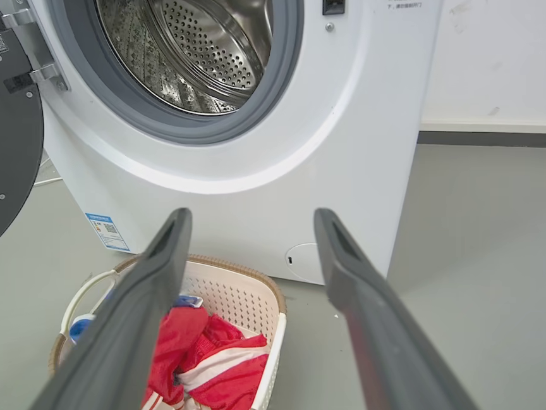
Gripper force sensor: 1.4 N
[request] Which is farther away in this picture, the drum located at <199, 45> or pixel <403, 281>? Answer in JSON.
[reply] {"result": "drum located at <199, 45>"}
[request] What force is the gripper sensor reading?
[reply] 1.4 N
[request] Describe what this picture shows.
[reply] A gripper's two grey fingers point toward a white front-loading washing machine with its door open, with a cream basket holding red and white fabric on the floor in front of it.
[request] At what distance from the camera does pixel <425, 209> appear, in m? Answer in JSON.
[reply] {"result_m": 0.783}
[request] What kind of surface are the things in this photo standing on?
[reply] A smooth grey floor
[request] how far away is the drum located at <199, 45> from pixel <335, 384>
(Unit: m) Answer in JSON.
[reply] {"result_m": 0.753}
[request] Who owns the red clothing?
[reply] The photo can't show who owns the red clothing.
